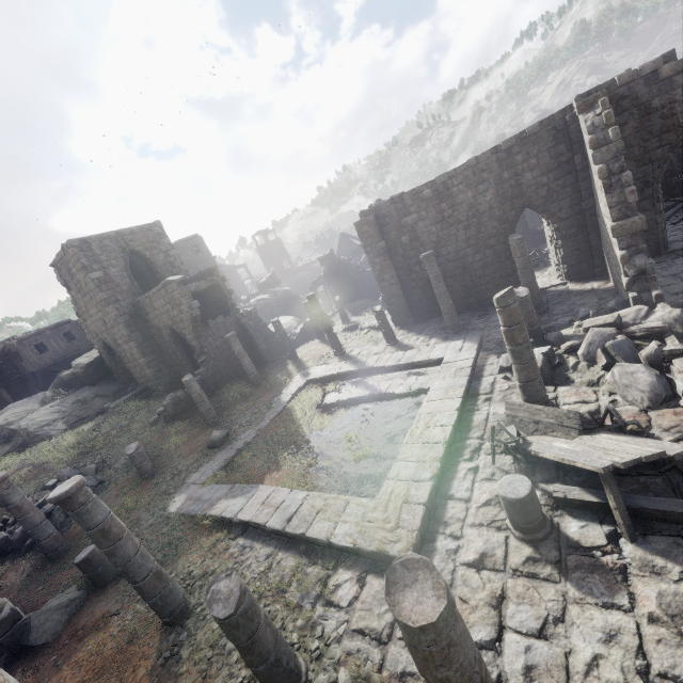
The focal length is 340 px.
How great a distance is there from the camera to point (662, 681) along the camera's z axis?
3.94 m

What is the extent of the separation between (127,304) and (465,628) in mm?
24203

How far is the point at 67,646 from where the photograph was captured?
7781 mm

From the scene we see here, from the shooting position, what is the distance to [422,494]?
7602 millimetres

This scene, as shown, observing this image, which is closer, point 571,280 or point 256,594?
point 256,594

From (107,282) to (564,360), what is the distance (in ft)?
78.5

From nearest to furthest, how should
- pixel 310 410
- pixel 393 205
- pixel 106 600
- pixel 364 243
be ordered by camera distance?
pixel 106 600 → pixel 310 410 → pixel 393 205 → pixel 364 243

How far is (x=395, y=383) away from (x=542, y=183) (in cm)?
1059

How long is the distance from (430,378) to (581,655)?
953 centimetres

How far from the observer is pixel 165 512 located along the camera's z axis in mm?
11680

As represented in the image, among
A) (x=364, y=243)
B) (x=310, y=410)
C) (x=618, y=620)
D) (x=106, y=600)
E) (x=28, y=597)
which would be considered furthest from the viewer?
(x=364, y=243)

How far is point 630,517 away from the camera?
18.4 ft

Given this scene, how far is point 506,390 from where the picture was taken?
33.5 feet

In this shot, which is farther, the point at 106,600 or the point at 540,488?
the point at 106,600

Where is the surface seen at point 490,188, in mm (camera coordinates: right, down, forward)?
(6760, -6954, 15508)

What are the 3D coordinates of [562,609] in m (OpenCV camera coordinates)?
(3.20, 3.88, 4.93)

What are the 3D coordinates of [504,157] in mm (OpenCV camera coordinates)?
(7044, -7968, 14781)

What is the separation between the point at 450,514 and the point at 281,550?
4.08 m

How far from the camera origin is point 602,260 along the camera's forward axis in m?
14.5

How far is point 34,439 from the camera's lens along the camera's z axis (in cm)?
2086

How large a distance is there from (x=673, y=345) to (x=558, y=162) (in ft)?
32.3

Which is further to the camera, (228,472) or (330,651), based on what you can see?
(228,472)

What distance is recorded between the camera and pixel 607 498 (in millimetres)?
5758
